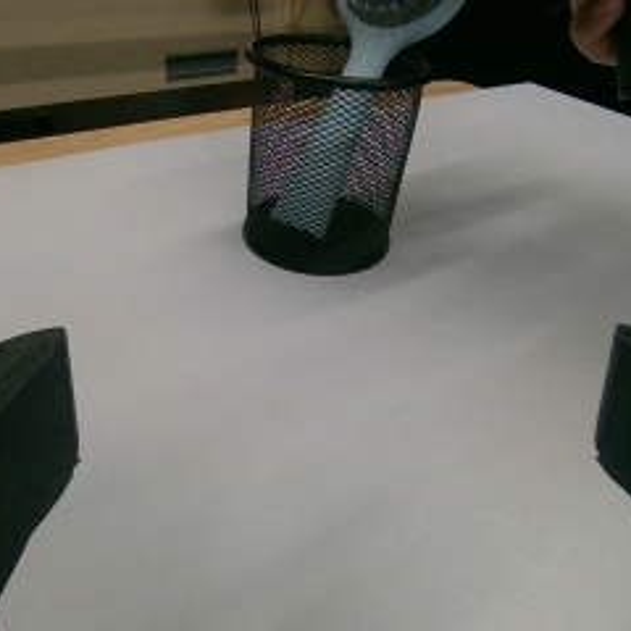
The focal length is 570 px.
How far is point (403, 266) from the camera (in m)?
0.310
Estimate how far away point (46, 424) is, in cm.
8.1
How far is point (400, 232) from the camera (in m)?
0.341
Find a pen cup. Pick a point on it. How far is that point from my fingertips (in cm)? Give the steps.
Where the fingertips would meet: at (322, 352), depth ≈ 11.4 cm
Pen cup: at (332, 124), depth ≈ 25.3 cm
Ahead = object depth - fingertip depth = 25.3 - 11.4 = 13.9 cm
Right of the fingertips ≈ 1.7 cm
Down from the fingertips ≈ -9.2 cm
Distance = sqrt(ahead^2 + right^2 + down^2) = sqrt(13.9^2 + 1.7^2 + (-9.2)^2) = 16.8 cm
